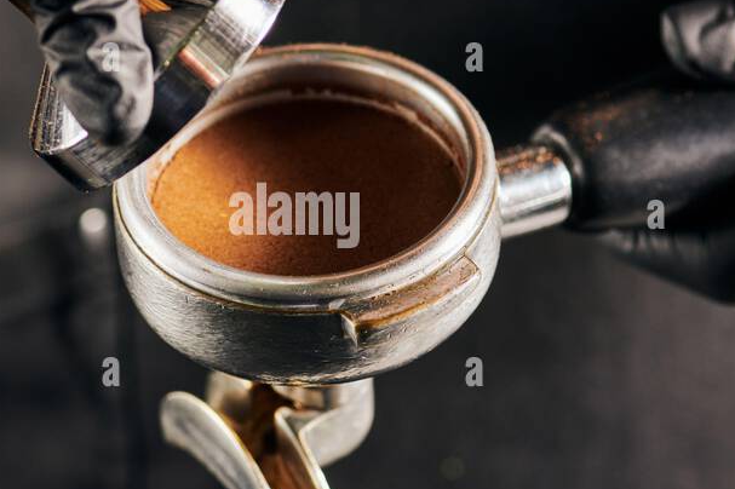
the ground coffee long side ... 5.7 cm.
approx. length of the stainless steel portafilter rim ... 6.6 cm.
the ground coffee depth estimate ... 43.3 cm.
